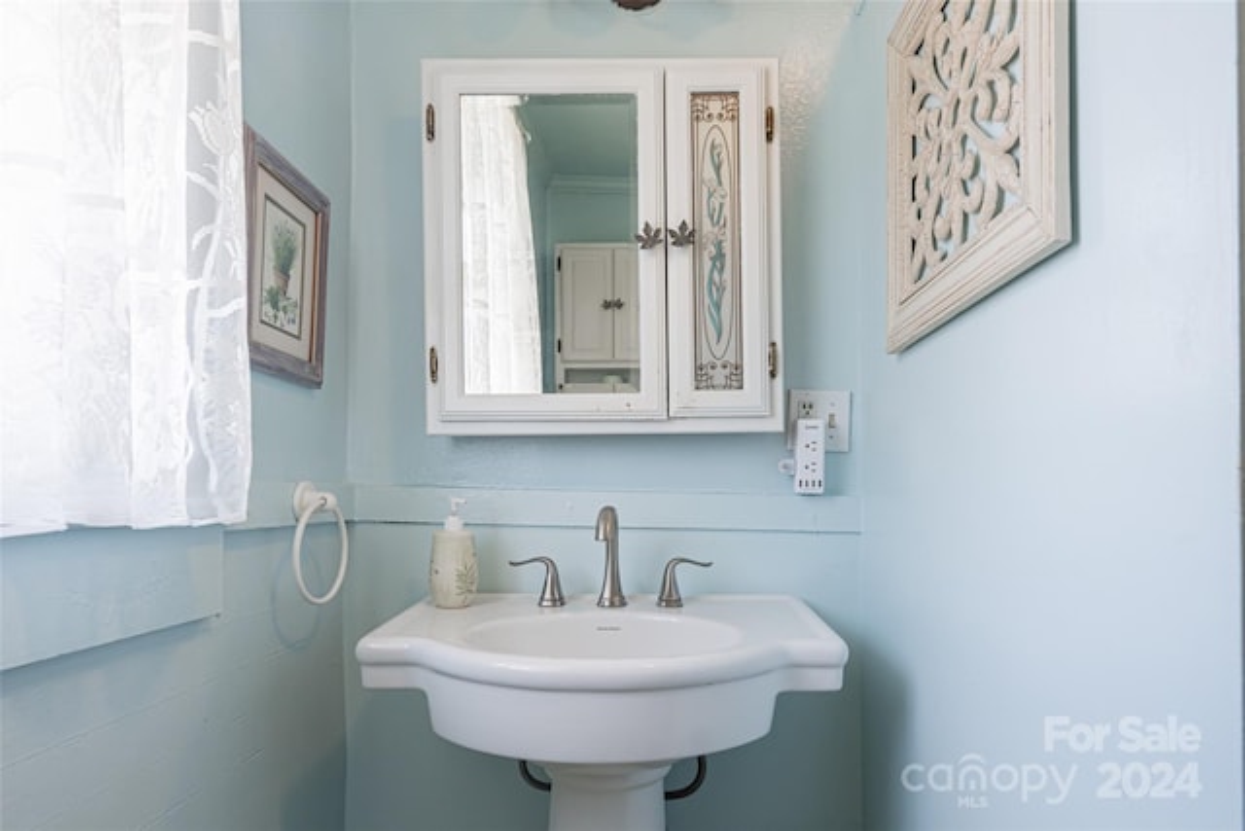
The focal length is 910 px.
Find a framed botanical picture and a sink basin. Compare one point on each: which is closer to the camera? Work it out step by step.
Framed botanical picture: at (284, 265), depth ≈ 145.0 cm
Sink basin: at (605, 672), depth ≈ 112.7 cm
Depths: 112.7 < 145.0
Answer: sink basin
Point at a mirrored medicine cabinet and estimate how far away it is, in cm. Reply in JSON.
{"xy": [602, 246], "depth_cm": 160.2}
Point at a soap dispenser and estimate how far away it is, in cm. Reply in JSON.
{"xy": [452, 563], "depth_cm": 150.6}
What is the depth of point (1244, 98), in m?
0.696
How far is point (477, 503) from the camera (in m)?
1.647
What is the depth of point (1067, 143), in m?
0.879
